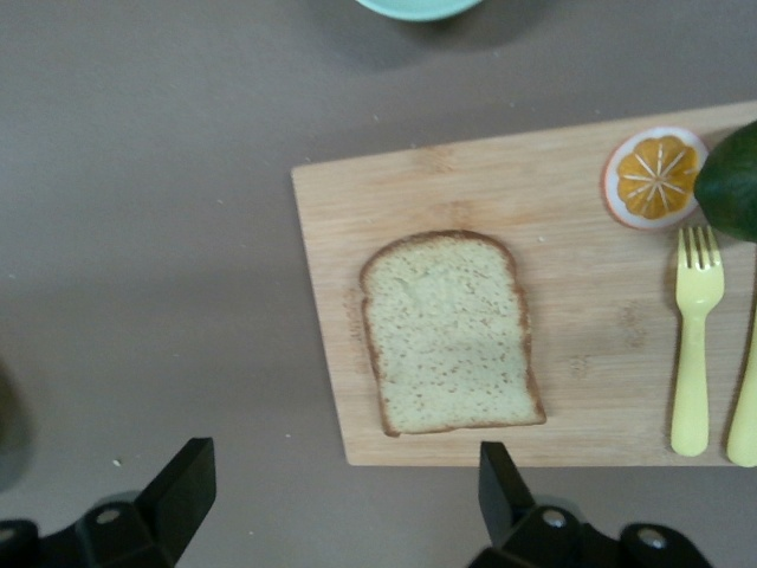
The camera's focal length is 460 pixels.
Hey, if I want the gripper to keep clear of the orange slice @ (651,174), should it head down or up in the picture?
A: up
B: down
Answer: B
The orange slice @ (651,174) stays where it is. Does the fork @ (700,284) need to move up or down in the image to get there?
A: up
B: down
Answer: A
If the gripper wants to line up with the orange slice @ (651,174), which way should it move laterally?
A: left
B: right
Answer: B
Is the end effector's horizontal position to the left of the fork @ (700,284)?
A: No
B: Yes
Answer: B
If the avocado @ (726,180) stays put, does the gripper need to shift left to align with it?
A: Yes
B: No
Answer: B
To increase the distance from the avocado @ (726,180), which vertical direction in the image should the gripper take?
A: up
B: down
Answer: B
